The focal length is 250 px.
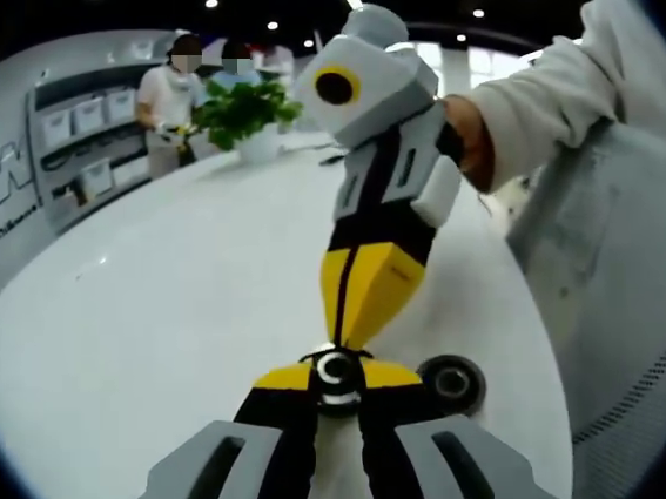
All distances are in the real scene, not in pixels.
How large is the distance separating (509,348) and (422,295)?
0.272ft

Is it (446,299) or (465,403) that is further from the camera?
(446,299)

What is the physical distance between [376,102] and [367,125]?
0.020 meters

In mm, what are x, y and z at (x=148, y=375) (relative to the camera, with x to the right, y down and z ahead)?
(-135, 93, 128)

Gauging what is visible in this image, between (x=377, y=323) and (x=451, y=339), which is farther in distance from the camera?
(x=451, y=339)

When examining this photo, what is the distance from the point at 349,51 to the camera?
101mm

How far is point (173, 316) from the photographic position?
18.4cm

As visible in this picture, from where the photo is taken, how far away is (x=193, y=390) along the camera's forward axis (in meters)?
0.124

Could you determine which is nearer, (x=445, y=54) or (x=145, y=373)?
(x=145, y=373)

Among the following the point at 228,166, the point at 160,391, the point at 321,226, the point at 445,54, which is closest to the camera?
the point at 160,391

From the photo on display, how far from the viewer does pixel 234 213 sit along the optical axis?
385mm

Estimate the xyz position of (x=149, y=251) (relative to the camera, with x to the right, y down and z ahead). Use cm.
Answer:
(-27.2, 0.4, 29.8)

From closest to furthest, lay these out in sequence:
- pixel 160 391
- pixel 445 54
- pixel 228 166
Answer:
1. pixel 160 391
2. pixel 228 166
3. pixel 445 54

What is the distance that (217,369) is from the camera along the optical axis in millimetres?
140

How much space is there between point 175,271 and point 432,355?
271mm

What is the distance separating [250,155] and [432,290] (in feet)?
2.341

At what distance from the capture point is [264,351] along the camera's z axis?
0.154 m

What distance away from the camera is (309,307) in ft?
0.623

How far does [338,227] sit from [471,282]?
0.136 meters

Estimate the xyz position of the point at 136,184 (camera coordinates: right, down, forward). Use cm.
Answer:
(-186.0, -61.2, 176.7)

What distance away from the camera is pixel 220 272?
9.41 inches

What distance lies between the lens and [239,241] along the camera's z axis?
0.296 metres

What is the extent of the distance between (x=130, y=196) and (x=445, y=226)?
1.052 metres
